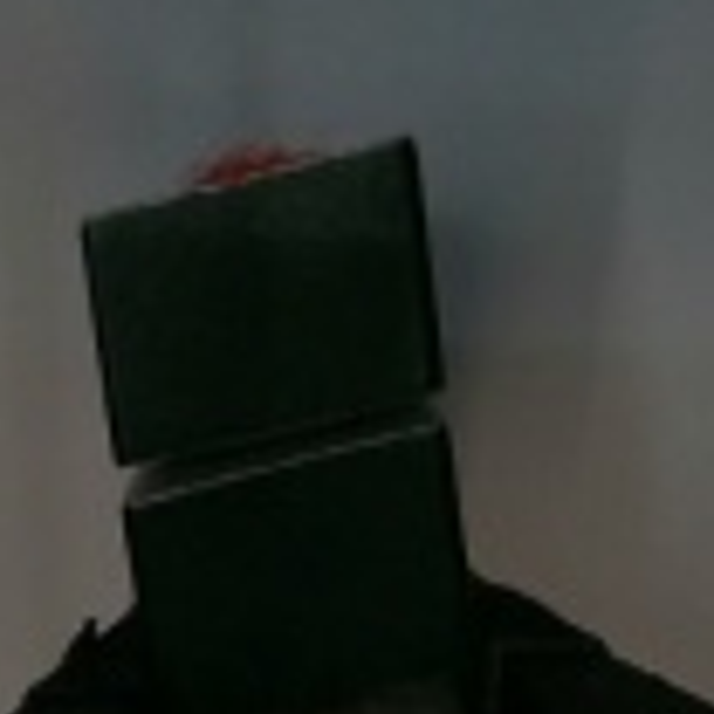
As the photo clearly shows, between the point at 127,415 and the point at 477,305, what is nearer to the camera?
the point at 127,415

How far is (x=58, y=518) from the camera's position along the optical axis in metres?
0.166

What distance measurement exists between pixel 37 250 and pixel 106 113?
1.9cm

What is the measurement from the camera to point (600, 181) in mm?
154

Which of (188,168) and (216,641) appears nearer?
(216,641)

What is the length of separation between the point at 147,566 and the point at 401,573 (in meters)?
0.023

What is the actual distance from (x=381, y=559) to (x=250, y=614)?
13 millimetres

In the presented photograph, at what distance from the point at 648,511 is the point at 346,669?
76 millimetres

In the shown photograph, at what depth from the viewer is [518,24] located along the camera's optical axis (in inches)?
5.97

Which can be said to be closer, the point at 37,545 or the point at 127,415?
the point at 127,415

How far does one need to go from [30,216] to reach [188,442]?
72 mm

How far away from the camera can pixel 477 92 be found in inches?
6.03

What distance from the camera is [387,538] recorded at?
0.098 m

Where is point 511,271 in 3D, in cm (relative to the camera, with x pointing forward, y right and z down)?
(15.7, 2.1, -0.9)

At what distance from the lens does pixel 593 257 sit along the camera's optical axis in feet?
0.510

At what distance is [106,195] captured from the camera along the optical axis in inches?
6.23

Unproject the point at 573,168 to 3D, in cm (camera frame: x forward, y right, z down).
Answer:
(15.4, 2.9, -1.9)

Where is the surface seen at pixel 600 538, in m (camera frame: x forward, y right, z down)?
(0.161, 0.036, 0.020)

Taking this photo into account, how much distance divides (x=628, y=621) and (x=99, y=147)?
94mm

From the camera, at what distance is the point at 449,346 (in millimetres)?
159

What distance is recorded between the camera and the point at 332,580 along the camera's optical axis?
0.097 meters
